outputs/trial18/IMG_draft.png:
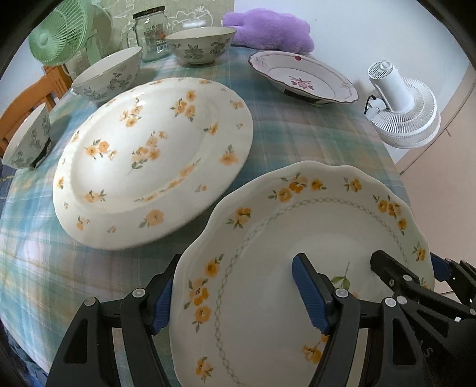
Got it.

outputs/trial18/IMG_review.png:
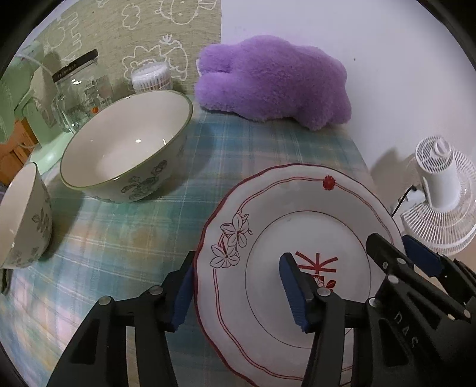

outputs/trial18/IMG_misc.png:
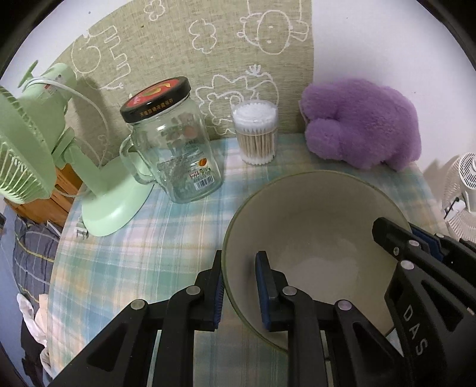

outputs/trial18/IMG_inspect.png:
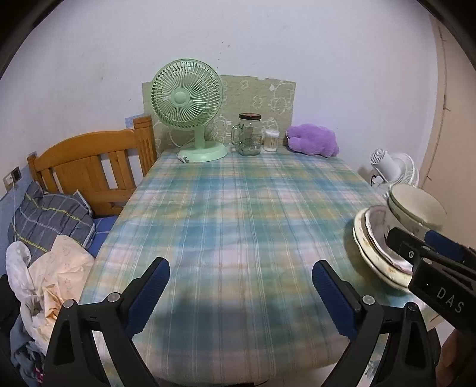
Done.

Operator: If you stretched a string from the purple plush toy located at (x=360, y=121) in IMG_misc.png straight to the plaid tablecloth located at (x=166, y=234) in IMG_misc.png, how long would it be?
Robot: about 283 millimetres
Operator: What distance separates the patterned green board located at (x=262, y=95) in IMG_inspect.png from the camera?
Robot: about 595 millimetres
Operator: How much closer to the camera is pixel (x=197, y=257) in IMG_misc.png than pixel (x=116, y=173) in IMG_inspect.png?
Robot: 498 millimetres
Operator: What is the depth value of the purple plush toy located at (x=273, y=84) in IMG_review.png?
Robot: about 179 millimetres
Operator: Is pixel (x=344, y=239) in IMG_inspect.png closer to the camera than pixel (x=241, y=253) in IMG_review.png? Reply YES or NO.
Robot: NO
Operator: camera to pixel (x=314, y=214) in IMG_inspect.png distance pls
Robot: about 359 millimetres
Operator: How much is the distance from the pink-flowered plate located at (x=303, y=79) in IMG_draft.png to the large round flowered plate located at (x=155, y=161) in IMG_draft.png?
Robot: about 267 millimetres
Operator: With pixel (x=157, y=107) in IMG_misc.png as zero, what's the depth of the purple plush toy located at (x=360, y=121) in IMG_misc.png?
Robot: about 57 millimetres
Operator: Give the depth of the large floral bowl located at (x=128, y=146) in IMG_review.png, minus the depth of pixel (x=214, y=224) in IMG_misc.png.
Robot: -54 millimetres
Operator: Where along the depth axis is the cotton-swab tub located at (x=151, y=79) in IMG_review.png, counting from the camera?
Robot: about 174 millimetres
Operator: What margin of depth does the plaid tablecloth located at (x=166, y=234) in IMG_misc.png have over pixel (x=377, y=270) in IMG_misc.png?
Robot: about 105 millimetres
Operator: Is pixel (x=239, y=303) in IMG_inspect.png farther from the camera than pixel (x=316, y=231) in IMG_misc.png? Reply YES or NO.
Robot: YES
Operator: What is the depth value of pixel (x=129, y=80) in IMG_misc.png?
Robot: about 192 millimetres
